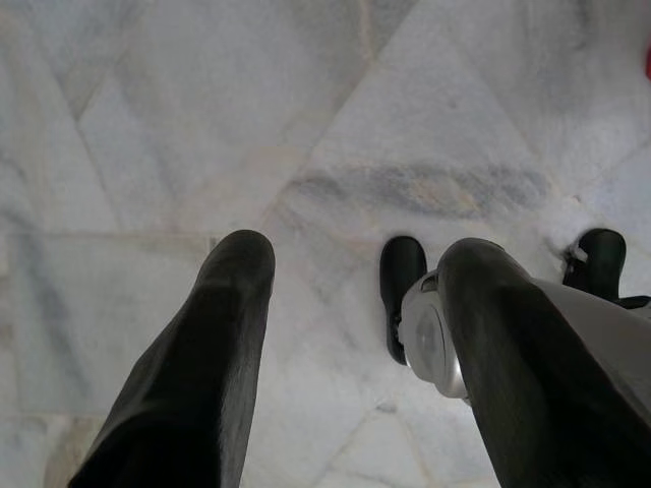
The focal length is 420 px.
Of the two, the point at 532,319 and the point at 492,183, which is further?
the point at 492,183

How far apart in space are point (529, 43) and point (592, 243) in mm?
308

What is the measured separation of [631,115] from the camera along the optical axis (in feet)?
1.953

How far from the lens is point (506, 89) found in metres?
0.600

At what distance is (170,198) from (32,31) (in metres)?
0.341

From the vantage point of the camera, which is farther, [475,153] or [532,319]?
[475,153]

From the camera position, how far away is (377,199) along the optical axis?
628mm

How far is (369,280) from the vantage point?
0.641 metres

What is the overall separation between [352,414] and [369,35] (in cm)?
58.9

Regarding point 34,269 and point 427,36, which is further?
point 34,269

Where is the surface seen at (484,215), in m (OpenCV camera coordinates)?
(0.242, -0.043, 0.619)

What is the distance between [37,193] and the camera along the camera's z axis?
66.9 centimetres

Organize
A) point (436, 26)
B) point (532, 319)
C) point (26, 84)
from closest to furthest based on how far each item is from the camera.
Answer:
point (532, 319) < point (436, 26) < point (26, 84)

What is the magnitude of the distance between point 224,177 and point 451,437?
55.1cm

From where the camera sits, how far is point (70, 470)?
72.0 cm

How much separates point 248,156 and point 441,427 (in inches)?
20.85

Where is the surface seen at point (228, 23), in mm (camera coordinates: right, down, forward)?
(-146, -331, 619)

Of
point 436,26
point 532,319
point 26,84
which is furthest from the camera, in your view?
point 26,84

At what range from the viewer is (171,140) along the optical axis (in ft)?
2.113

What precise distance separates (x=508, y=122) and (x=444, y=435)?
49.9cm

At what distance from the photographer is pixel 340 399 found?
664 millimetres

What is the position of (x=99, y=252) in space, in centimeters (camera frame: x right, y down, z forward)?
(-36.8, 1.5, 67.0)

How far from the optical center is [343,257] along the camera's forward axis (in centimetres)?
64.1
